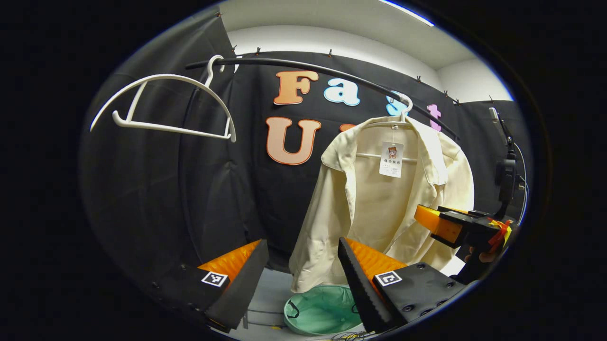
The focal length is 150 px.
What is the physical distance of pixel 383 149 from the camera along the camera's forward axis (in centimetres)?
31.3

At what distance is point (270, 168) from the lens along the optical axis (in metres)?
0.925

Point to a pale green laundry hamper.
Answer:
(322, 314)

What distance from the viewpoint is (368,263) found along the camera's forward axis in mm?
85

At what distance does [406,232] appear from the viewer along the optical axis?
0.244 meters

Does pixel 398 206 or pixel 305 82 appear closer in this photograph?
pixel 398 206

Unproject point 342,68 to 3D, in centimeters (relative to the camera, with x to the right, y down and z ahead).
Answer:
(28.6, -84.9, 83.7)

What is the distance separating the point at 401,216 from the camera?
28.4 cm

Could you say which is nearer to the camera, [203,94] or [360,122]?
[203,94]

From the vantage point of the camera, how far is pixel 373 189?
32.9 cm

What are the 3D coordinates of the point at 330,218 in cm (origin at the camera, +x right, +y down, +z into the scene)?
(7.0, 13.3, 35.7)

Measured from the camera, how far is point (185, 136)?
1.802 ft

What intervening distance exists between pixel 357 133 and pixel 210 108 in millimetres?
771

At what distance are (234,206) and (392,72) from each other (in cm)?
158.9

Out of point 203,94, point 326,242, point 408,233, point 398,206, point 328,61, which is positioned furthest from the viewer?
point 328,61

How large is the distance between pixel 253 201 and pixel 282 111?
27.95 inches

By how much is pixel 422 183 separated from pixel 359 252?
8.28 inches

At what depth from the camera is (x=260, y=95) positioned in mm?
869
